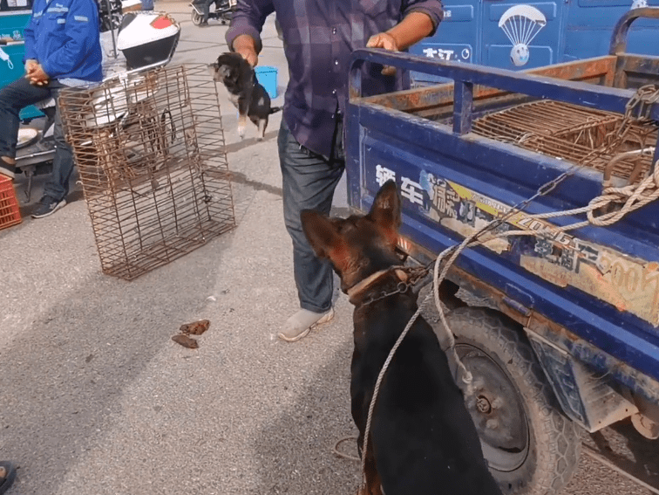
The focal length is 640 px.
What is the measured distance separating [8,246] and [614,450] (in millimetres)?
4852

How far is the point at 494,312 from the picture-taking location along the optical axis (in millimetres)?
2509

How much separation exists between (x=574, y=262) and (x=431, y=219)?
2.47ft

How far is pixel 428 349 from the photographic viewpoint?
221 cm

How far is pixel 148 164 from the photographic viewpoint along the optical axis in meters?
5.01

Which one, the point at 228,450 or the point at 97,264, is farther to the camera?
the point at 97,264

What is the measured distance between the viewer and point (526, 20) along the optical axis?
6.64m

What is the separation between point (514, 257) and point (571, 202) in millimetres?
319

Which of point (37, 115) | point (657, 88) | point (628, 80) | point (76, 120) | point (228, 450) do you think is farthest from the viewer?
point (37, 115)

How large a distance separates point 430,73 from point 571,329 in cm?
109

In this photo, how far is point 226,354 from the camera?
3819 mm

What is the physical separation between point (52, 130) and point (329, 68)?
4.36 meters

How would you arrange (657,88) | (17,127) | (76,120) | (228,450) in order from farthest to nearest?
(17,127)
(76,120)
(228,450)
(657,88)

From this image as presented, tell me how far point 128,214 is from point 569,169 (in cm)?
483

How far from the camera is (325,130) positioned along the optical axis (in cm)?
338

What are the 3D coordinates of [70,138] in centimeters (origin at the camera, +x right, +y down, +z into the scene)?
(-183, -77, 454)

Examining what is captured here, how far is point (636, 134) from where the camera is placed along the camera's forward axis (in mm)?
3046

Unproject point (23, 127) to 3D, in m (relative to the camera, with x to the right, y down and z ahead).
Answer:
(-3.32, -1.30, 6.96)

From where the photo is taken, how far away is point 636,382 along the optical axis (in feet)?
6.20

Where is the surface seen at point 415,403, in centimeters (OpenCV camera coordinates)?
(27, 49, 204)

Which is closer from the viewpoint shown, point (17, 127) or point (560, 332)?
point (560, 332)

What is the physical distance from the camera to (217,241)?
5.37 meters
